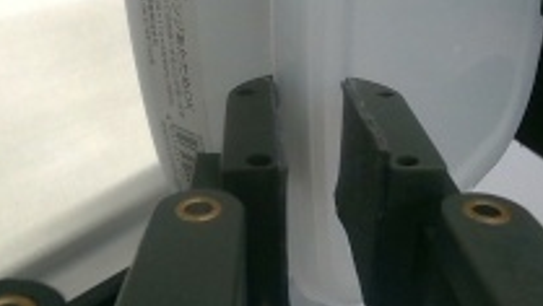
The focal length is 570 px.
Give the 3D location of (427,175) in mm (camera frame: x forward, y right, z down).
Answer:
(82, 23, 3)

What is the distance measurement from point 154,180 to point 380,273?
0.36 metres

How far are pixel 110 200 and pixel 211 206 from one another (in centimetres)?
34.8

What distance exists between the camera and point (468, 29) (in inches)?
7.39

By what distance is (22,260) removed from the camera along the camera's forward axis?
1.164ft

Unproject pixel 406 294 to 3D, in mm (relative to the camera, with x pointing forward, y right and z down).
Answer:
(91, 22, 23)

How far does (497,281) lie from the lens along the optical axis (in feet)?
0.20

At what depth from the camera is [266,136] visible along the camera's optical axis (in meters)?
0.09

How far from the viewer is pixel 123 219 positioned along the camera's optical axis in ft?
1.32

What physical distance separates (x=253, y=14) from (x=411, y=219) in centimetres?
7.7

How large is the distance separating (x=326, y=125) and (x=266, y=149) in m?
0.04

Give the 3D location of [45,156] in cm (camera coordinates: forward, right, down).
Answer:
(42.2, -16.9, 0.3)

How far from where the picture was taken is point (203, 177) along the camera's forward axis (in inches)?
3.62

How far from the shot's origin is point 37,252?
361 millimetres

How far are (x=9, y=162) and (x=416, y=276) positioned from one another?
38.9 centimetres

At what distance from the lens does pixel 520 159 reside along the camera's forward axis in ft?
1.89

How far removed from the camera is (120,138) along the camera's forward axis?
453mm
